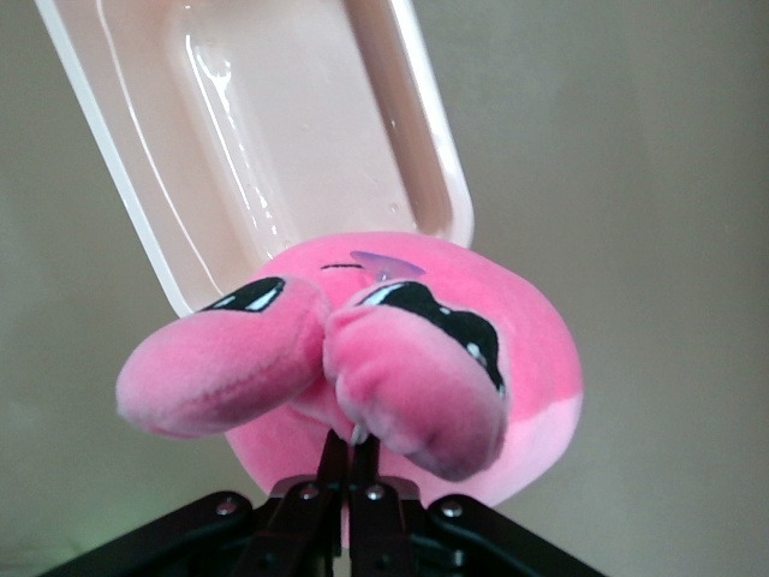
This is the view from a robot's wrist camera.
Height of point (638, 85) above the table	0.0 cm
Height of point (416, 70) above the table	13.7 cm
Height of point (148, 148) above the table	9.0 cm
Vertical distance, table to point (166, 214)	10.6 cm
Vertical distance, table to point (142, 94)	6.5 cm
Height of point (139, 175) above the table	11.8 cm
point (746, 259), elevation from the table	0.0 cm
